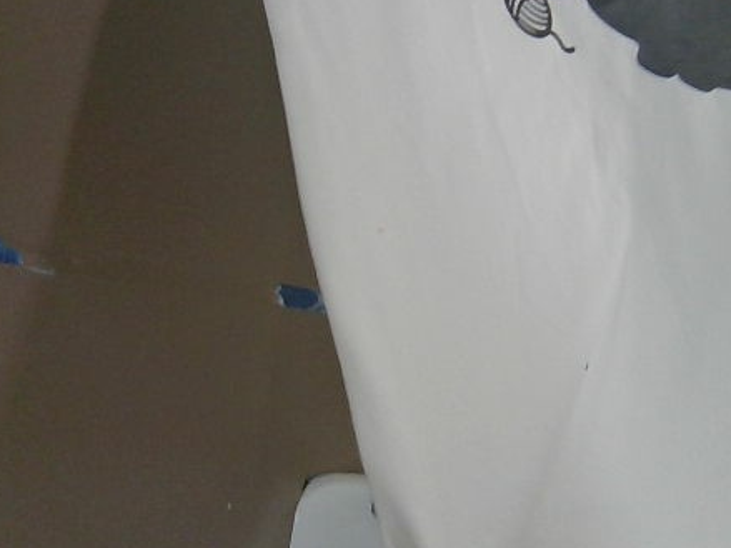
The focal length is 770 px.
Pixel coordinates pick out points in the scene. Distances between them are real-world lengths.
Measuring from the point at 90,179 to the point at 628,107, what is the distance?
23.2cm

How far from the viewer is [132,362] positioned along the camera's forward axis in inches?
13.07

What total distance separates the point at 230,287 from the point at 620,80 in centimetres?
19.4

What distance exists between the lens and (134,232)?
32.9cm

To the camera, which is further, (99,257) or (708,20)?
(708,20)

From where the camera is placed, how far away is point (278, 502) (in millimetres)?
353

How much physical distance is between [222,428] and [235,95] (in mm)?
145

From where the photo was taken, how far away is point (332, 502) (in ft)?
1.155

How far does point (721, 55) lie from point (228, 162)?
0.776 ft

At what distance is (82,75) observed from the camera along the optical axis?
1.047ft

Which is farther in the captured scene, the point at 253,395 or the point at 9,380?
the point at 253,395

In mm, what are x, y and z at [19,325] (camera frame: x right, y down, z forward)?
(-140, 21, 319)

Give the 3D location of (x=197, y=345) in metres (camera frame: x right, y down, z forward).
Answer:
(-0.073, 0.031, 0.338)

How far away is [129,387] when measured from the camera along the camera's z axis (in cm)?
33.3

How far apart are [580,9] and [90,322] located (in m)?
0.249

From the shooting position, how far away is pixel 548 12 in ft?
1.067

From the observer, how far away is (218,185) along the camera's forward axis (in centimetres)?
33.7

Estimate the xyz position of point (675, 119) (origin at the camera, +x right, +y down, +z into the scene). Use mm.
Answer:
(141, -70, 346)

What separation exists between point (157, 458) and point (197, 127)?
14.3 centimetres

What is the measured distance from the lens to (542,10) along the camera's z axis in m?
0.324

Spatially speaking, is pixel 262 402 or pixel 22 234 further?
pixel 262 402
